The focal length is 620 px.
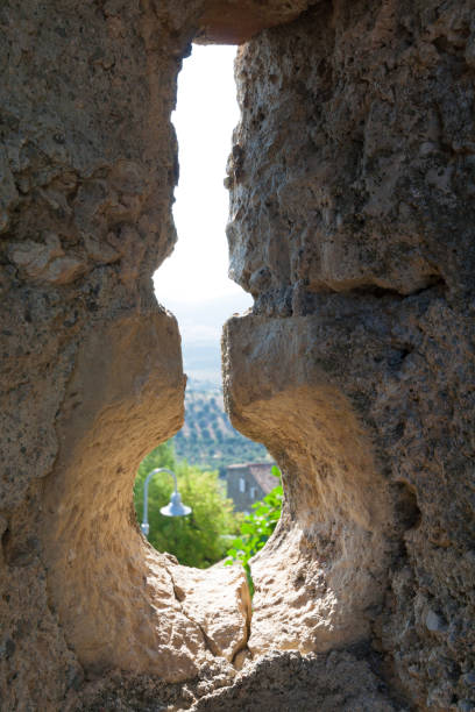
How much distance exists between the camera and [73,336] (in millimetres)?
1444

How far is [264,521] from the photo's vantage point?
10.3 ft

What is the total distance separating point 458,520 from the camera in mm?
1431

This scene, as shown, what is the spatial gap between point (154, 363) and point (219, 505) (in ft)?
27.7

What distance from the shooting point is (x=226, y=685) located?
163 cm

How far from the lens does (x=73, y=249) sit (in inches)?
56.5

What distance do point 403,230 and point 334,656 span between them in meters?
1.13

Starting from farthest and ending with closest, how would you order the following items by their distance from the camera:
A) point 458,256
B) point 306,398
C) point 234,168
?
1. point 234,168
2. point 306,398
3. point 458,256

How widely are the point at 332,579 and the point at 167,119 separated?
1366 millimetres

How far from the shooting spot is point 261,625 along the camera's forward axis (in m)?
1.88

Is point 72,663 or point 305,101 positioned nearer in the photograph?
point 72,663

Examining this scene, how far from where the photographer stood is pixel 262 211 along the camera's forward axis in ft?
6.22

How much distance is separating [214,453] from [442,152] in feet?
89.0

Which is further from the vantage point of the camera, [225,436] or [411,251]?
[225,436]

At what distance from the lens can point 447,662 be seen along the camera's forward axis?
1.43m

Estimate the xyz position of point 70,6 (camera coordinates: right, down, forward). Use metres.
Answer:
(-0.38, -0.79, 1.41)

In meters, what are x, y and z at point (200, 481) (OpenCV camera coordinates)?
(-0.60, 2.05, 10.20)

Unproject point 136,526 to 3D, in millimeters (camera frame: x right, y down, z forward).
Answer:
(-320, 543, 1981)

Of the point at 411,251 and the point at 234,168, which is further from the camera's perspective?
the point at 234,168

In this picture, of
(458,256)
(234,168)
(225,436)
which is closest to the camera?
(458,256)

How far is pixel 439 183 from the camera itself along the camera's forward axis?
1472 millimetres

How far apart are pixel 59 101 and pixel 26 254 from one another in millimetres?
355

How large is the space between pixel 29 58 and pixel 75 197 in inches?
11.8
